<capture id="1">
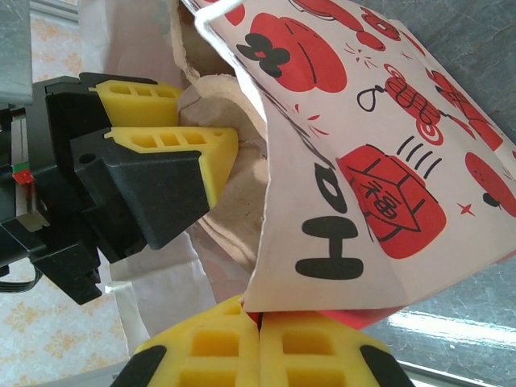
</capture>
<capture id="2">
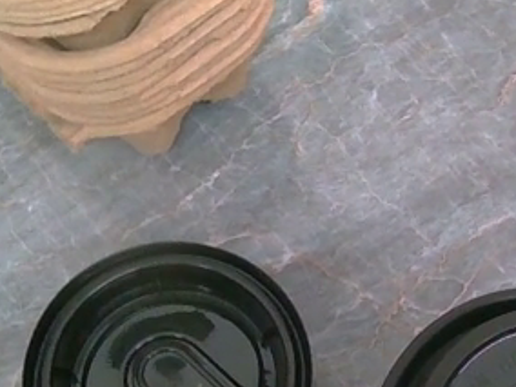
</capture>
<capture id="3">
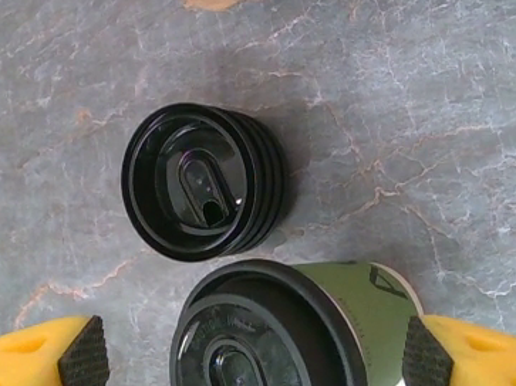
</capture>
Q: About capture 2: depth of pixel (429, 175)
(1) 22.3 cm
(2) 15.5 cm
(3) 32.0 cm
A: 3
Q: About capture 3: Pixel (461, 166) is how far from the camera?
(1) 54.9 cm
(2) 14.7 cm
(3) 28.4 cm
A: 3
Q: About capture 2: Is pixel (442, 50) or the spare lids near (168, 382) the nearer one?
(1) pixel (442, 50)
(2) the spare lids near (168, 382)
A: 2
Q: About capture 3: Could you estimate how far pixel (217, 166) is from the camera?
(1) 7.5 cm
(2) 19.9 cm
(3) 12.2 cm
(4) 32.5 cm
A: 4
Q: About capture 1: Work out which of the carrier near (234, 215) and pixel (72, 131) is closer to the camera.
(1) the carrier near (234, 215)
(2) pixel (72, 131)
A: 2
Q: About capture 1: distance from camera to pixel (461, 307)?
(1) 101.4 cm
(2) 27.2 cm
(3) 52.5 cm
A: 2
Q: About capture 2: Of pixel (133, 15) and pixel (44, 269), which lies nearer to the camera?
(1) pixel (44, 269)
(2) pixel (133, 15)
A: 2
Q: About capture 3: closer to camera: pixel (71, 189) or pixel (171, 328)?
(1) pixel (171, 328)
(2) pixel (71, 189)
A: 1
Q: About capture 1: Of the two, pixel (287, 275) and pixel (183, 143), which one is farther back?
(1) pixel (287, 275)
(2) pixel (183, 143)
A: 2
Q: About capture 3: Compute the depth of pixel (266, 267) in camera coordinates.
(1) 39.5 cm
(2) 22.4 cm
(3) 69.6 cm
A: 2
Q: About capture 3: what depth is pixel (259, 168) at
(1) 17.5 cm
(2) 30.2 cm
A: 2
